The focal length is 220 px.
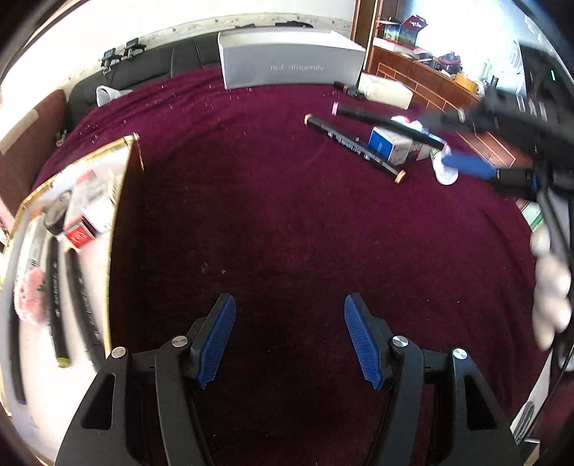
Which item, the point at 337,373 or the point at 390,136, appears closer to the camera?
the point at 337,373

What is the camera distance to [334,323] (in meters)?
0.13

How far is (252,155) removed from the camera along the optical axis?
8.61 inches

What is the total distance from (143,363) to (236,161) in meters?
0.20

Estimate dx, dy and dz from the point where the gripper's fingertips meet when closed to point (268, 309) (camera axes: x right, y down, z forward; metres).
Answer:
(-0.012, 0.007, 0.005)

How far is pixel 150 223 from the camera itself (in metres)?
0.17

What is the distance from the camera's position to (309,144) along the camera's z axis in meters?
0.24

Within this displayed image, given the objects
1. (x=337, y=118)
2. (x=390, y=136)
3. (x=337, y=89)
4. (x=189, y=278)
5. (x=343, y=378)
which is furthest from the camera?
(x=337, y=89)

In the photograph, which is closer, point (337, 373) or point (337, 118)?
point (337, 373)

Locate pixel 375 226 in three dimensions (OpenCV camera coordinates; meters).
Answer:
(0.074, -0.015, 0.177)

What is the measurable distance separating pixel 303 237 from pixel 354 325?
0.282ft

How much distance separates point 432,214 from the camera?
19.1 centimetres

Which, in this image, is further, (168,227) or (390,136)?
(390,136)

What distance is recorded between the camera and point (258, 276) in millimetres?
147

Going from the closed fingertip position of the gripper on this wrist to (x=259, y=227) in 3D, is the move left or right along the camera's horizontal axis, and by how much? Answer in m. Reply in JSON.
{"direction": "left", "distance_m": 0.022}

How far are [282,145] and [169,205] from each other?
0.14 meters

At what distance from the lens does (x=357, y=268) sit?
15.4 centimetres

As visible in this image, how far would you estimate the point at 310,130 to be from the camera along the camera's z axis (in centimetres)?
25.4

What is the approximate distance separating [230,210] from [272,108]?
0.21 m

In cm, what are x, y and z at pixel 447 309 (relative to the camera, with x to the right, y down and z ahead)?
(12.8, 5.3, 13.7)

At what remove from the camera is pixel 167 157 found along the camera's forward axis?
216 millimetres

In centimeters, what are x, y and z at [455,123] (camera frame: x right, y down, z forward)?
(11.2, -8.1, 10.0)

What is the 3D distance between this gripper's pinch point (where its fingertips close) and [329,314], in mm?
30

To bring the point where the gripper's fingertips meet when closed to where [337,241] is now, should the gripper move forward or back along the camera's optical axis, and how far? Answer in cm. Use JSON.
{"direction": "forward", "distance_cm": 3.6}

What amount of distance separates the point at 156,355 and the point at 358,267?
0.14 metres

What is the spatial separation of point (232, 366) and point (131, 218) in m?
0.14

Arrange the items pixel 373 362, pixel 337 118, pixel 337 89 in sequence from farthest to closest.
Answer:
pixel 337 89 → pixel 337 118 → pixel 373 362
